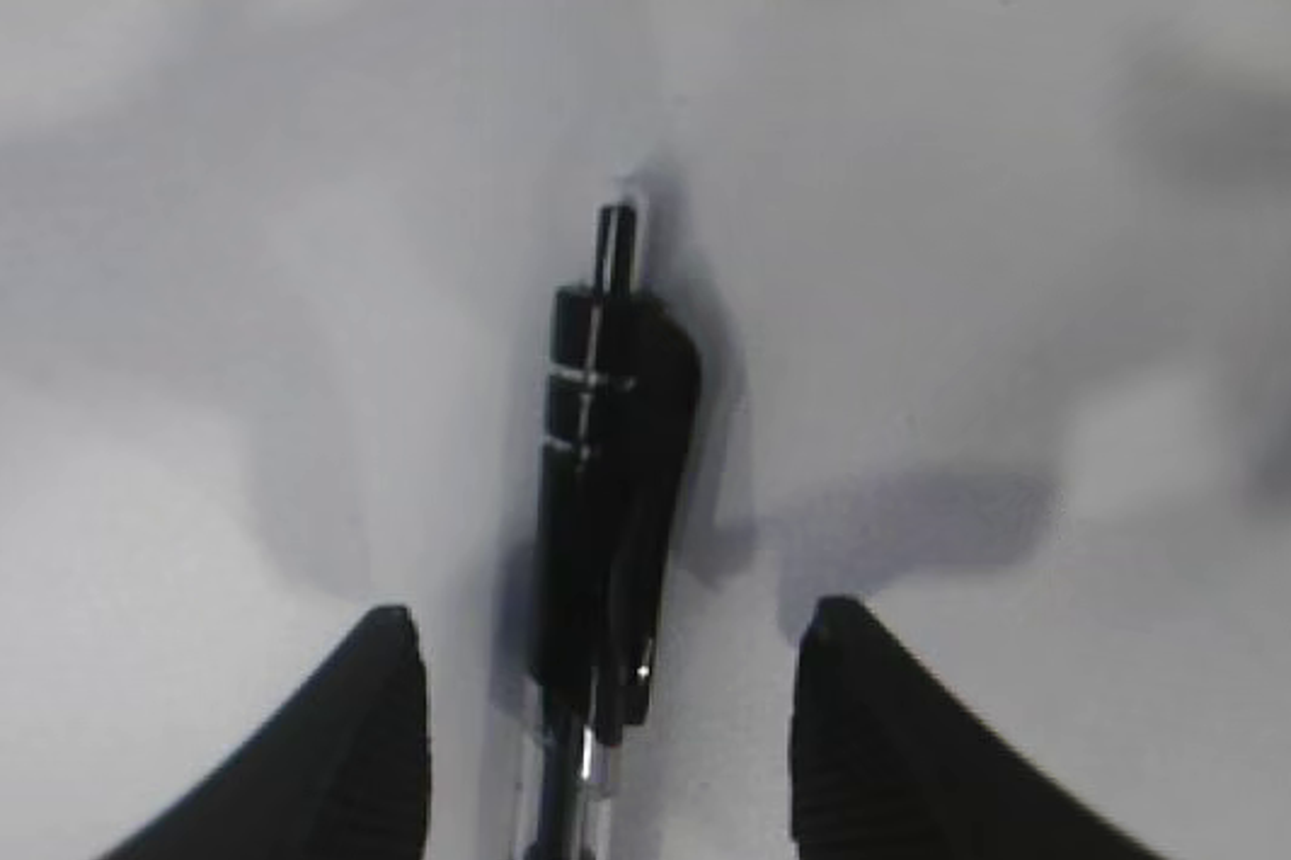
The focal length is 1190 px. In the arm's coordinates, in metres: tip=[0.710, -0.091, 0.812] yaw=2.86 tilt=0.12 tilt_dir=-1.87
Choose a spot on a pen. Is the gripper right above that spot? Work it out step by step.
Pen: at (623, 383)
Spot straight below the gripper: (603, 625)
Error right in the picture: about 0.002 m
Error up in the picture: about 0.026 m
Picture right, in the arm's axes = (cos(yaw), sin(yaw)) = (cos(2.86), sin(2.86)) = (-0.961, 0.278)
Picture up, in the arm's axes = (-sin(yaw), cos(yaw)) = (-0.278, -0.961)
Move = error right * picture right + error up * picture up = 0.002 * (-0.961, 0.278) + 0.026 * (-0.278, -0.961) = (-0.009, -0.024) m
New position = tip + move = (0.710, -0.091) + (-0.009, -0.024) = (0.701, -0.115) m
Distance to move = sqrt((-0.009)^2 + (-0.024)^2) = 0.026 m
Lined up (within 0.02 m)? 0.026 >= 0.02, so no
